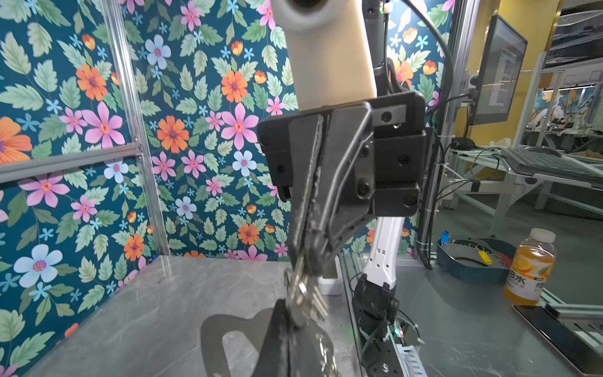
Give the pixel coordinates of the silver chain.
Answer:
(326, 353)

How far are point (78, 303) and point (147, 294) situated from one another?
16.1 cm

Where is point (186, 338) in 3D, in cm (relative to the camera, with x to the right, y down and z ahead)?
(-25.1, 33.8, 51.4)

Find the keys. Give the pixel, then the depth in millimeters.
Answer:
(306, 301), 78 millimeters

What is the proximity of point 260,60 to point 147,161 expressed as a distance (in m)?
0.532

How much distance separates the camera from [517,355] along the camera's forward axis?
0.462m

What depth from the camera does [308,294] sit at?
0.078 m

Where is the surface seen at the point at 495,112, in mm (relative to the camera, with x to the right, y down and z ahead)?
(567, -202, 576)

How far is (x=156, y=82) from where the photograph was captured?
706mm

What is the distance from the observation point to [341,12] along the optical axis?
0.098 meters

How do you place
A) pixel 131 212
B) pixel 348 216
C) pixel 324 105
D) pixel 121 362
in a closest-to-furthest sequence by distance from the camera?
pixel 348 216 → pixel 324 105 → pixel 121 362 → pixel 131 212

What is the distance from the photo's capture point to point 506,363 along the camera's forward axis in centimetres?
44.8

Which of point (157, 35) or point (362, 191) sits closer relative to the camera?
point (362, 191)

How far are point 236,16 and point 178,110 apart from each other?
1.094 ft

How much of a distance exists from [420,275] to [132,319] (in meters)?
0.869

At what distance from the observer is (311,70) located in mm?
122

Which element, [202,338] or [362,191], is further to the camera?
[202,338]

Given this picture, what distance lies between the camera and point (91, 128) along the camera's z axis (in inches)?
23.95

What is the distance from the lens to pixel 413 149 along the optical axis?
12.2 cm

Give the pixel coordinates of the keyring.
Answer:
(295, 277)
